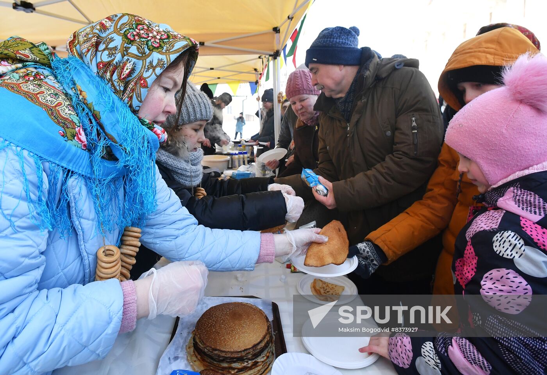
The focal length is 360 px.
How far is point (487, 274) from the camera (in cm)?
73.9
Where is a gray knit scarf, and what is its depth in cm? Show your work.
Pixel: (183, 166)
Opposite edges: (156, 154), (202, 175)
Size in the image = √((202 - 156)² + (175 - 154)²) = 51 px
Actual size ≈ 19.5 cm
Depth = focal length · actual size / size in the image = 360 · 19.5 / 51 = 137.6 cm
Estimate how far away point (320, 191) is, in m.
1.446
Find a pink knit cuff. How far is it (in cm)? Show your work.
Pixel: (128, 306)
Opposite edges: (128, 331), (129, 279)
Size in the image = √((129 - 128)² + (331 - 279)²) = 52 px
Actual size ≈ 10.7 cm
Depth = focal length · actual size / size in the image = 360 · 10.7 / 52 = 74.1 cm
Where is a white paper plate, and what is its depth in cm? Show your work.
Pixel: (338, 348)
Opposite edges: (302, 335), (374, 361)
Size in the image = √((374 - 302)² + (361 - 335)²) = 77 px
Actual size ≈ 18.9 cm
Depth = focal length · actual size / size in the image = 360 · 18.9 / 77 = 88.4 cm
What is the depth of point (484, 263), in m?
0.753
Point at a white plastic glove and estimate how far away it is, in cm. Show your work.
Pixel: (171, 289)
Opposite edges: (136, 304), (208, 272)
Size in the image = √((208 - 136)² + (304 - 272)²) = 79 px
Actual size ≈ 18.6 cm
Depth = focal length · actual size / size in the image = 360 · 18.6 / 79 = 84.8 cm
